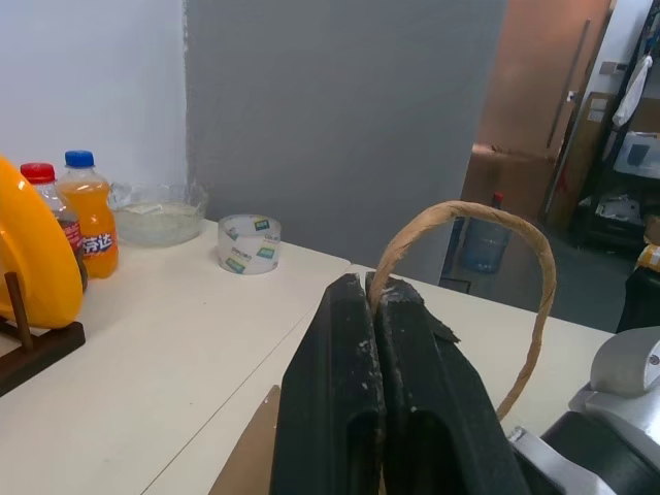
Estimate how far from the lens point (240, 403) is. No need to be exact. 352mm.
Is point (202, 238) less than 1000mm out from the lens? Write 1 for yes and 0 for no. 1
Which is more close to camera, point (638, 370) or point (258, 344)? Point (638, 370).
Distance of point (54, 385) relative to point (638, 370)? No need to be exact. 427mm.
Checking: how far is point (177, 348) from my camera right now? No need to be exact. 413mm.
Is it the case that point (54, 385) lies farther from the camera than point (171, 451)? Write 1 for yes and 0 for no. 1
